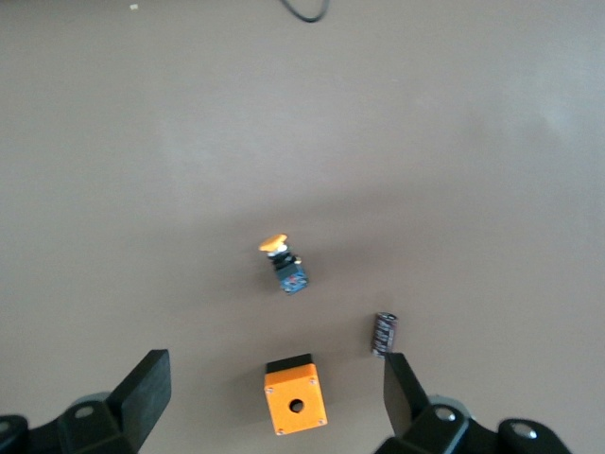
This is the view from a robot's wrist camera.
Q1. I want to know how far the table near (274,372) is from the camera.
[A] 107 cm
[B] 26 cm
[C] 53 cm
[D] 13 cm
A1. [C]

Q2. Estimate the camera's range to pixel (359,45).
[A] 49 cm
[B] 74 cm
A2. [A]

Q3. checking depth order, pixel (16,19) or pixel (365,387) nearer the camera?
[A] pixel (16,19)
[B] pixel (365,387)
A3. [A]

